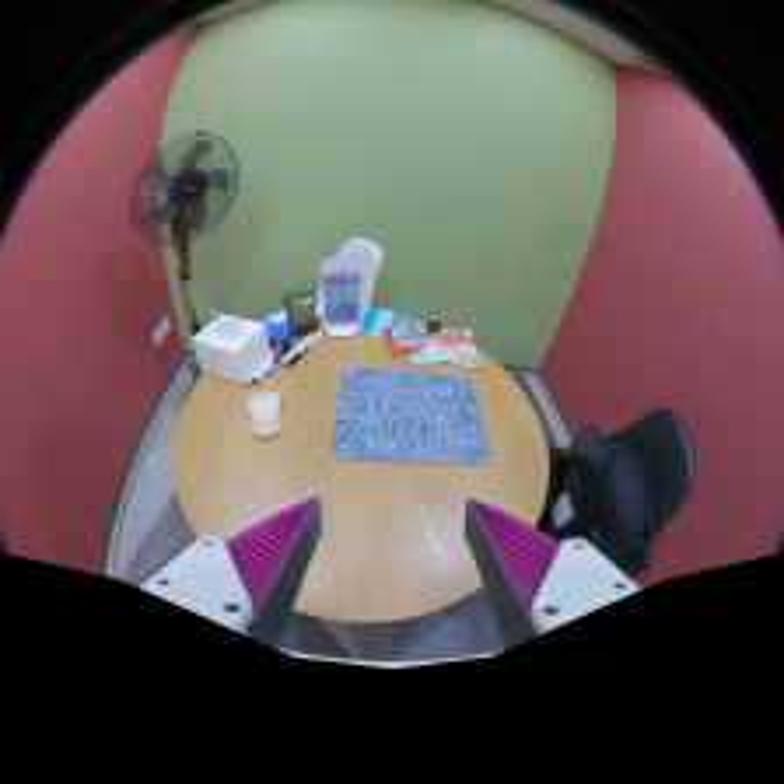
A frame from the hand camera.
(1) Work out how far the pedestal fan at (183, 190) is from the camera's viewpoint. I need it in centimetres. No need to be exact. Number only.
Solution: 65
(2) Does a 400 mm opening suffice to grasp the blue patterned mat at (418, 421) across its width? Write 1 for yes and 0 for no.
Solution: 1
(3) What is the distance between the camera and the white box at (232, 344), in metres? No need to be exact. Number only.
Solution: 0.57
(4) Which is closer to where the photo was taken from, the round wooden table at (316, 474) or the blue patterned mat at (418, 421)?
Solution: round wooden table
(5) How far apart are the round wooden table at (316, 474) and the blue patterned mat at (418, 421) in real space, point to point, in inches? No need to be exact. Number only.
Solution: 9
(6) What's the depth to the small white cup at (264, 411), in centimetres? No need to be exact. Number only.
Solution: 53
